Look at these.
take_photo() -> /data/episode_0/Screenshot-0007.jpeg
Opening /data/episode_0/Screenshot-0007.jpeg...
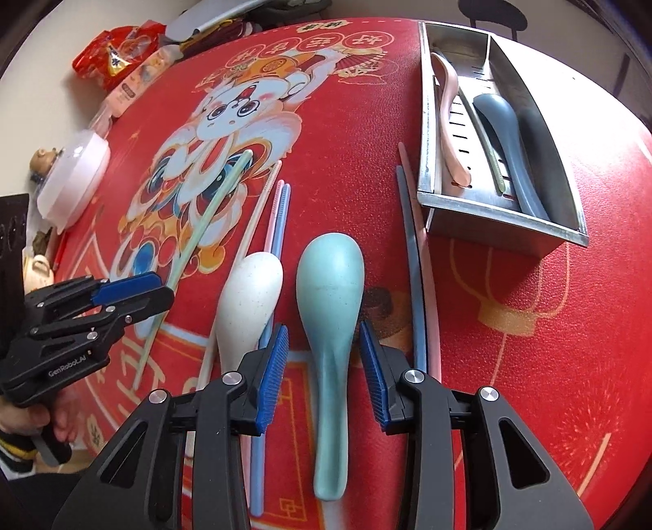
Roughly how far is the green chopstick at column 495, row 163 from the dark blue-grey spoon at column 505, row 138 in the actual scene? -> 0.027 metres
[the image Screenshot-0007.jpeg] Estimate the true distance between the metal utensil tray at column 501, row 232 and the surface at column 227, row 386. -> 0.138 metres
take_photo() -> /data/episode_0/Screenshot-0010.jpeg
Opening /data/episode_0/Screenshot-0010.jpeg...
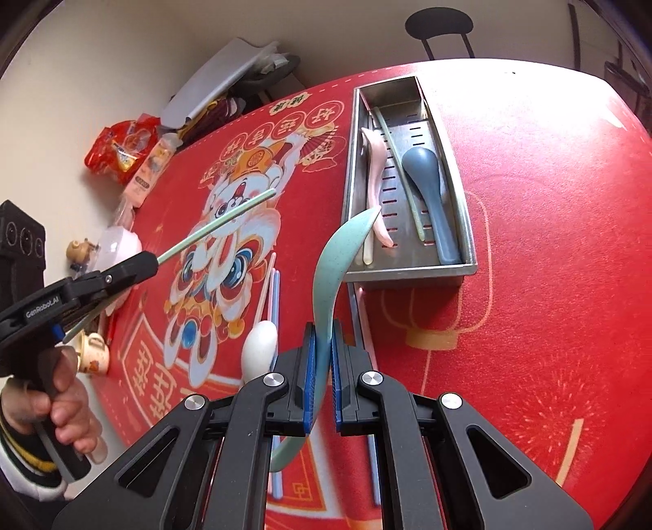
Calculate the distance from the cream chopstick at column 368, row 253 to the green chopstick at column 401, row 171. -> 0.096 metres
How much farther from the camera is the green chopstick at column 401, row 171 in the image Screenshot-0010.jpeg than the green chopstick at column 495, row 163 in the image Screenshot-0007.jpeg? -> 0.100 metres
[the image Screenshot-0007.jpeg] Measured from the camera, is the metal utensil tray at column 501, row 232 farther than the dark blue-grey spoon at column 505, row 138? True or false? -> False
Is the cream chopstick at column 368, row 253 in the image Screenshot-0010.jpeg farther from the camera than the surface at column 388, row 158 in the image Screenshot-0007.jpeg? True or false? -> True
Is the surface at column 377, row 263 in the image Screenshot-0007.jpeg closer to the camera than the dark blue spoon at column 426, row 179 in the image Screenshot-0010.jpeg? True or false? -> True
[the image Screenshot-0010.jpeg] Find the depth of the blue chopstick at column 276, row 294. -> 0.245 metres
